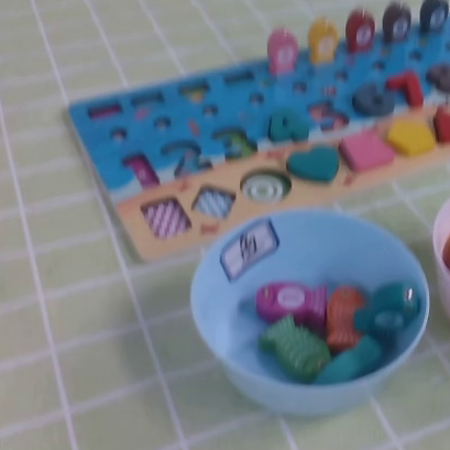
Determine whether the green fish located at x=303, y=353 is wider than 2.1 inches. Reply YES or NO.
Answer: NO
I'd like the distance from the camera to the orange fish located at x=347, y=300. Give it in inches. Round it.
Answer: 15 inches
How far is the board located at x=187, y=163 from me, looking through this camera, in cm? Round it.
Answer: 46 centimetres
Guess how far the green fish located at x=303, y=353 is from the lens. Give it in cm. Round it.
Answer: 34 centimetres
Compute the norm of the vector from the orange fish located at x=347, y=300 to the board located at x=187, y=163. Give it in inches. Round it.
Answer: 7 inches
